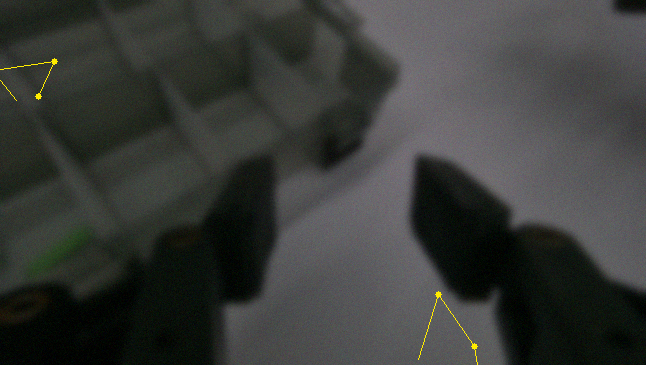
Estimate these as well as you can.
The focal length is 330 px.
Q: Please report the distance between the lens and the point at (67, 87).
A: 17.9 centimeters.
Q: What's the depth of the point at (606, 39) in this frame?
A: 28.8 centimeters.
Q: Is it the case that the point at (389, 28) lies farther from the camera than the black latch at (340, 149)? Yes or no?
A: Yes.
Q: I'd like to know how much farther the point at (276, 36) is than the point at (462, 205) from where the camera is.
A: 10.3 centimeters.
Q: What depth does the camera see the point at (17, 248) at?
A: 13.8 centimeters.
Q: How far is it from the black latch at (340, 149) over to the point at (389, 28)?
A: 14.2 centimeters.
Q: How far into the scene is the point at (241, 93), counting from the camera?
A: 19.5 centimeters.
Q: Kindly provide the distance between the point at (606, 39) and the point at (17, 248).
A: 43.5 centimeters.
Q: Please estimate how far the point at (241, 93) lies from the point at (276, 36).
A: 3.9 centimeters.
